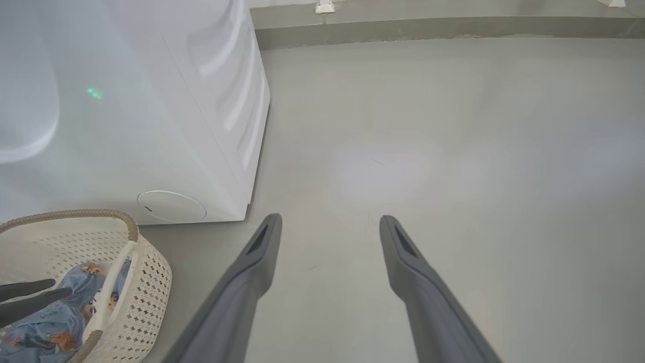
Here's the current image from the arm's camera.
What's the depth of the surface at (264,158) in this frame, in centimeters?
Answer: It's 57.6cm away.
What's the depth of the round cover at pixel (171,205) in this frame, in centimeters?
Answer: It's 41.0cm away.
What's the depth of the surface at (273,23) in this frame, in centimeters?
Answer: It's 88.7cm away.
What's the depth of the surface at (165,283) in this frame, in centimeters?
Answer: It's 39.1cm away.
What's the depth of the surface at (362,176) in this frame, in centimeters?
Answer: It's 52.0cm away.
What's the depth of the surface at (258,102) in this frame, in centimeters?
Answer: It's 57.6cm away.
